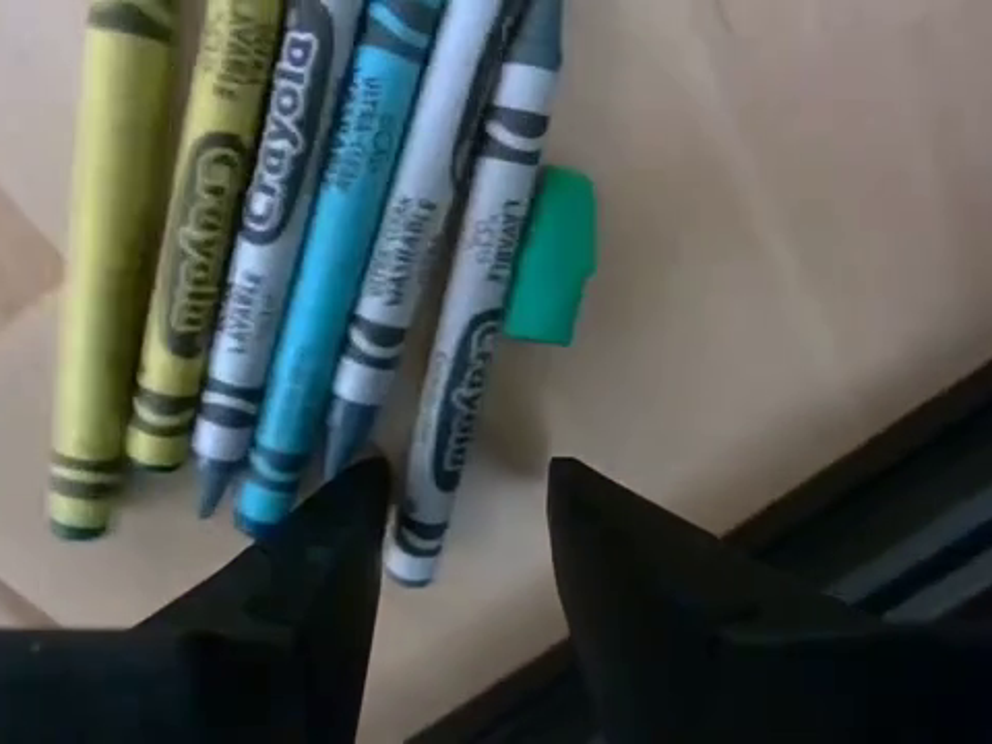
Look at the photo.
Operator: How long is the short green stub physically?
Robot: ~0.025 meters
